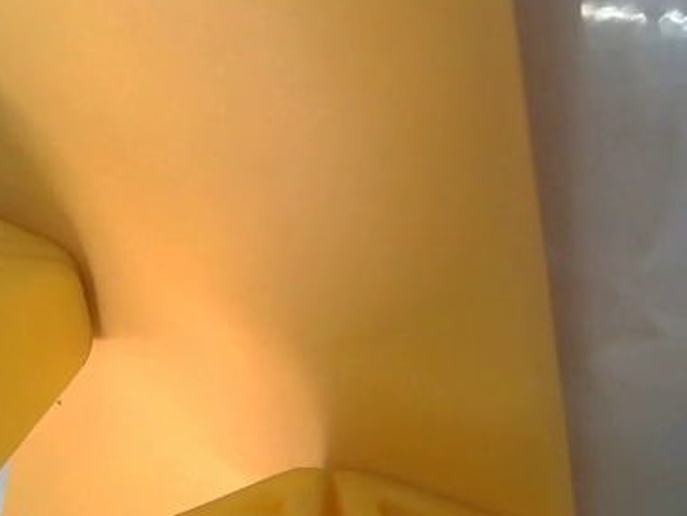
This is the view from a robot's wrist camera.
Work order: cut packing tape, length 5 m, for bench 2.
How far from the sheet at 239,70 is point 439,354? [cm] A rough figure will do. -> 4 cm
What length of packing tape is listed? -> 5 m
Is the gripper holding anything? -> No, nothing is visible between the yellow gripper fingers.
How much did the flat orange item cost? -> I can't tell its price from the photo.
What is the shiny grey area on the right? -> A smooth, glossy surface
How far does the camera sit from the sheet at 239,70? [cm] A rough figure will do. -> 8 cm
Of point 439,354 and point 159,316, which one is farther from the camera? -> point 159,316
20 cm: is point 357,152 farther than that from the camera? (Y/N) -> N
